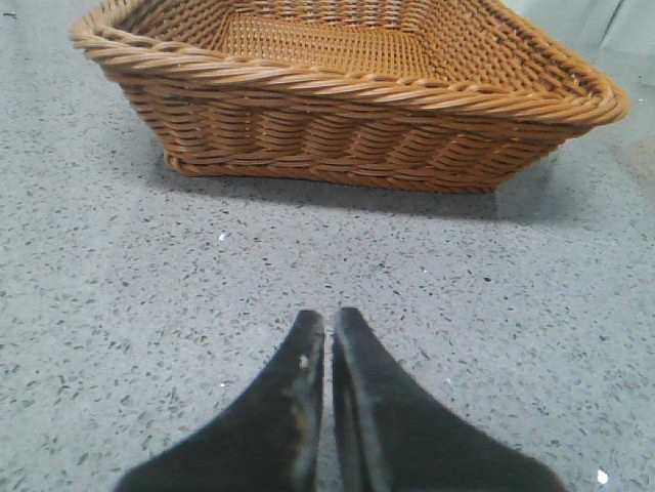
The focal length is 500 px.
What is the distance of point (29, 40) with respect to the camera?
375 mm

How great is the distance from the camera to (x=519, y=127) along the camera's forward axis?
8.33 inches

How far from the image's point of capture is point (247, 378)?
0.158 m

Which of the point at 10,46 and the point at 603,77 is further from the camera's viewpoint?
the point at 10,46

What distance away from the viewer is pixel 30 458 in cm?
13.0

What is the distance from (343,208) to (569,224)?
0.117 m

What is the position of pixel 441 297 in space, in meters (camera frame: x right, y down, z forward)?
(0.045, 0.029, 0.201)

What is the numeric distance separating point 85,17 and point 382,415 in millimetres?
214

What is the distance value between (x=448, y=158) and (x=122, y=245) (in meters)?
0.149

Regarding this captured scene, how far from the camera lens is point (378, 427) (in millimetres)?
65

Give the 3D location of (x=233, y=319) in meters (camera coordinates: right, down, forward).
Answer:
(-0.033, 0.033, 0.178)

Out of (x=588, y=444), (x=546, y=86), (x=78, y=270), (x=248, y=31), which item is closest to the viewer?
(x=588, y=444)

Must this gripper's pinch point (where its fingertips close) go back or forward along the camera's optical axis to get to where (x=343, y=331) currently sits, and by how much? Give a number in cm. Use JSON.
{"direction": "back", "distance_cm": 1.8}

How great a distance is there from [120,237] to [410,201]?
138 millimetres

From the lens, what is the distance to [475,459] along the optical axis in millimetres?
56

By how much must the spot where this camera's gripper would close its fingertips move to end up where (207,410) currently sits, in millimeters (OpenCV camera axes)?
(-35, 21, 31)

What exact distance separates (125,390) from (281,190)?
0.411 ft

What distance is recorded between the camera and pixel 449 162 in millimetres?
240

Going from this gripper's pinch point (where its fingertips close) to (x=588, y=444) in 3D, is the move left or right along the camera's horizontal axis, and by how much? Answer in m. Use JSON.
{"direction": "right", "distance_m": 0.080}

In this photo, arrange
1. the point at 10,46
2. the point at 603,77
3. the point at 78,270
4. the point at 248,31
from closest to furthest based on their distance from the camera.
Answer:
the point at 78,270 → the point at 603,77 → the point at 10,46 → the point at 248,31

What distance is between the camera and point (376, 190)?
261 mm

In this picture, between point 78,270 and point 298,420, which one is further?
point 78,270

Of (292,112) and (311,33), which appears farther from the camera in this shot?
(311,33)

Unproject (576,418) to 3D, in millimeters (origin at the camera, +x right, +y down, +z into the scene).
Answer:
(79, 62, 163)

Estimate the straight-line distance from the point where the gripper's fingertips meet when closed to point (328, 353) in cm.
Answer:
4.2

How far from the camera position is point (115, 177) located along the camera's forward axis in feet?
0.787

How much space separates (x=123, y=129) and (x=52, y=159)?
4.5cm
